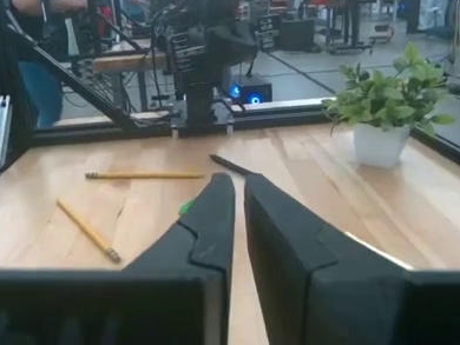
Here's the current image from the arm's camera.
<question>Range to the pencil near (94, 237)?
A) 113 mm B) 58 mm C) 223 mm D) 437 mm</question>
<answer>D</answer>
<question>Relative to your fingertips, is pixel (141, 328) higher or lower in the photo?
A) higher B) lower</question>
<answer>B</answer>
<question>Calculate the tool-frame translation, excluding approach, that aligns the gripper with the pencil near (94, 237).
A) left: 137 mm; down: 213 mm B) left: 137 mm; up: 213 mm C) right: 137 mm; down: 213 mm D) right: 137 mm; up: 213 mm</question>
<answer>A</answer>
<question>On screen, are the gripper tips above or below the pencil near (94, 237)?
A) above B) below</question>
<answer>A</answer>
